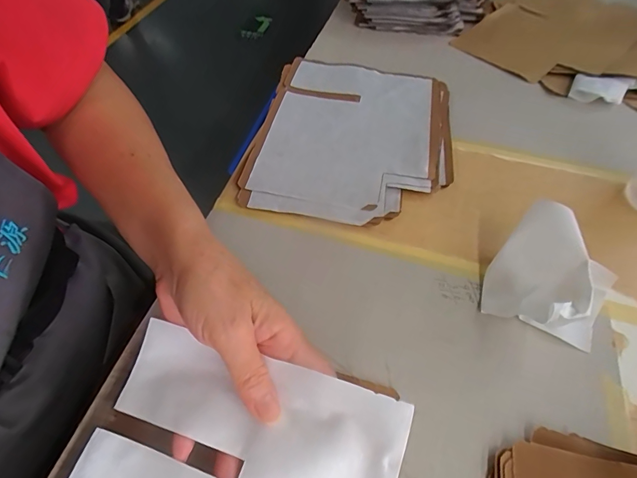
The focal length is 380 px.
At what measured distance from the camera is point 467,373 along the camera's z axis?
28.5 centimetres

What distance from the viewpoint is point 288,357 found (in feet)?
0.759

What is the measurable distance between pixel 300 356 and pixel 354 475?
0.070 m

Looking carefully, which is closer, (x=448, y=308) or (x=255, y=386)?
(x=255, y=386)

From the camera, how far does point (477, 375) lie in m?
0.284

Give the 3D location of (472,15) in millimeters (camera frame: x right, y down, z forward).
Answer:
(230, -334, 567)

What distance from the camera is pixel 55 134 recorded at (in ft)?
0.967

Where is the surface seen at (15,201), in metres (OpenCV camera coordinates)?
(-0.174, -0.022, 0.217)

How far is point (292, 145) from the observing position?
411 mm

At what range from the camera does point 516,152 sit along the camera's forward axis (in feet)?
1.350

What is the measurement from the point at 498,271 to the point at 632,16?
0.514m

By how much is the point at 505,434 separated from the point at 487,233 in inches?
6.58

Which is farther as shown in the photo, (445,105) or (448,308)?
(445,105)

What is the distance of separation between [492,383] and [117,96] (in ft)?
1.206

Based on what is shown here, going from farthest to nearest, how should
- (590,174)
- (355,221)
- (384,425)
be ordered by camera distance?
(590,174) > (355,221) > (384,425)

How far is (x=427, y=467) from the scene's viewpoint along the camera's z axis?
24.8 cm

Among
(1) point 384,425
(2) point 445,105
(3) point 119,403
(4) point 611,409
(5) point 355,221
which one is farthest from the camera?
(2) point 445,105

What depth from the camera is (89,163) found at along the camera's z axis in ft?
0.949

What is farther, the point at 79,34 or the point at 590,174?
the point at 590,174

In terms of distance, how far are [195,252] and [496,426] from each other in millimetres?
235

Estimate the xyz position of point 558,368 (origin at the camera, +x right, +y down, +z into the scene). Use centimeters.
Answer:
(17.9, 9.6, 28.2)

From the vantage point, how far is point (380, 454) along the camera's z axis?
0.209 m

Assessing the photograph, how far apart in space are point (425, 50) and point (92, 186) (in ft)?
1.589
